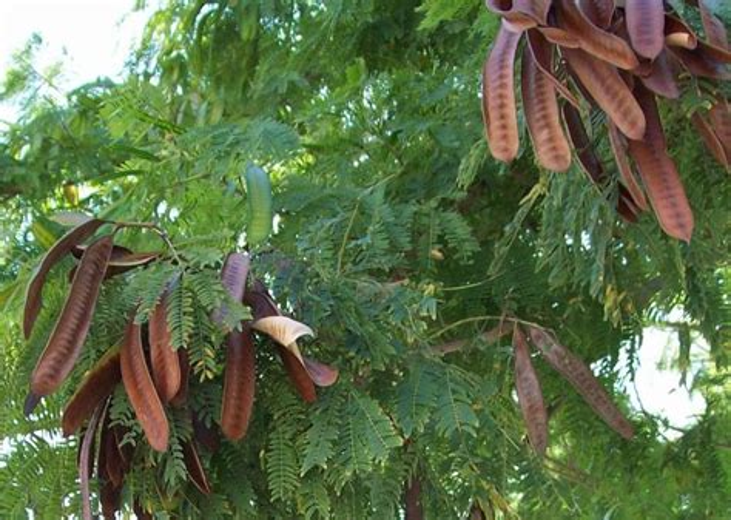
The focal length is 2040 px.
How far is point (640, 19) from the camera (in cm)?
162.2
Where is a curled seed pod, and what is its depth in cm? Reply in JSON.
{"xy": [73, 321], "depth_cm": 167.3}
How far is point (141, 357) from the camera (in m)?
1.675
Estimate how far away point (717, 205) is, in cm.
207.7
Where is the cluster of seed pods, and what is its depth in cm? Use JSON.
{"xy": [150, 361], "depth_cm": 169.5}
